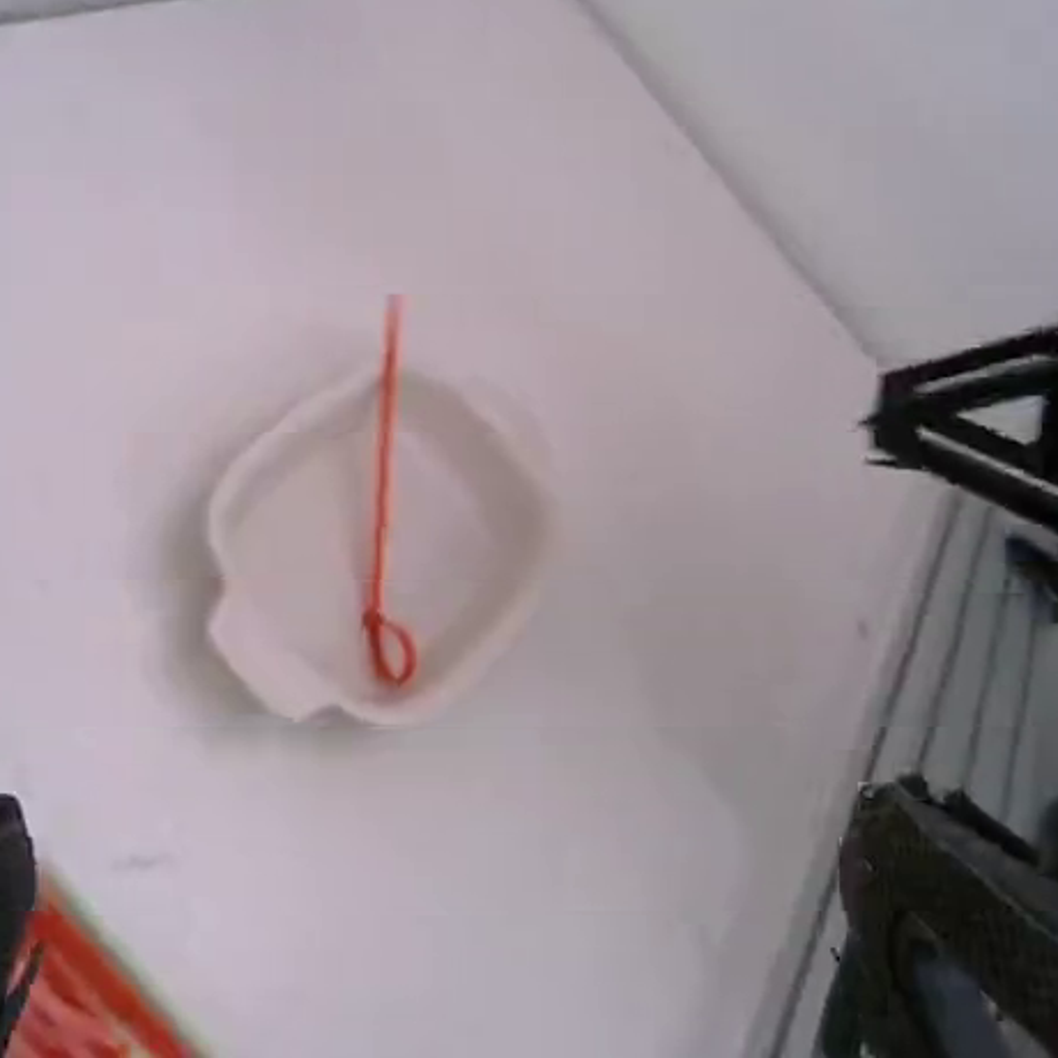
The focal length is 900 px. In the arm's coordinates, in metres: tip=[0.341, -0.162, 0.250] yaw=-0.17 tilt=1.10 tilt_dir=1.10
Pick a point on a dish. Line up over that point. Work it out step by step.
Dish: pixel (261, 652)
Where the gripper would land: (28, 1002)
Error right in the image ≈ 0.056 m
Error up in the image ≈ 0.125 m
Image right, in the arm's axes = (cos(yaw), sin(yaw)) = (cos(-0.17), sin(-0.17)) = (0.986, -0.169)
Image up, in the arm's axes = (-sin(yaw), cos(yaw)) = (0.169, 0.986)
Move = error right · image right + error up · image up = 0.056 · (0.986, -0.169) + 0.125 · (0.169, 0.986) = (0.076, 0.114) m
Goal = tip + move = (0.341, -0.162) + (0.076, 0.114) = (0.417, -0.048) m
Distance to move = √(0.076² + 0.114²) = 0.137 m
Lined up before the move (within 0.02 m)? 0.137 ≥ 0.02, so no
